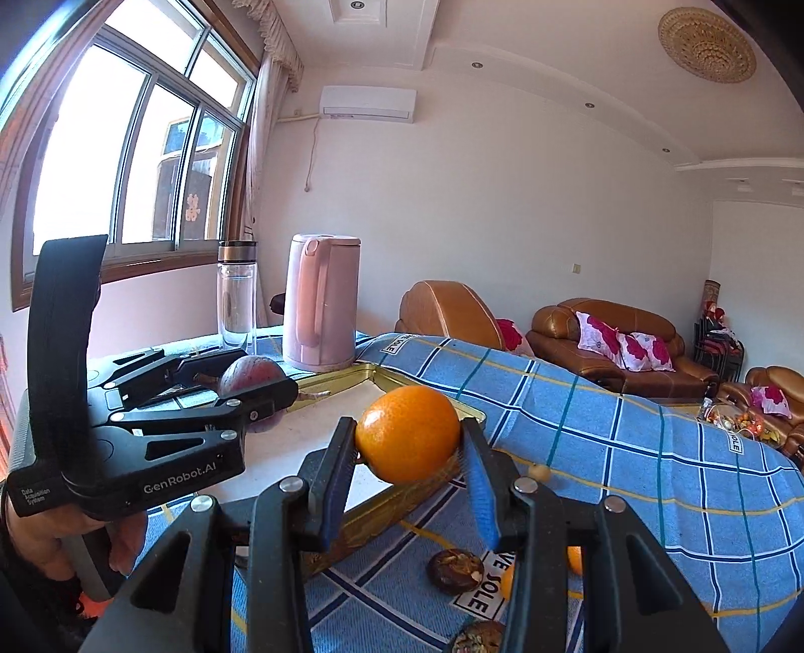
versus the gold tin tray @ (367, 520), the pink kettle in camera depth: farther
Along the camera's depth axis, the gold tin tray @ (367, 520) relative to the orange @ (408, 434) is farther.
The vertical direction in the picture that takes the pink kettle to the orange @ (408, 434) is down.
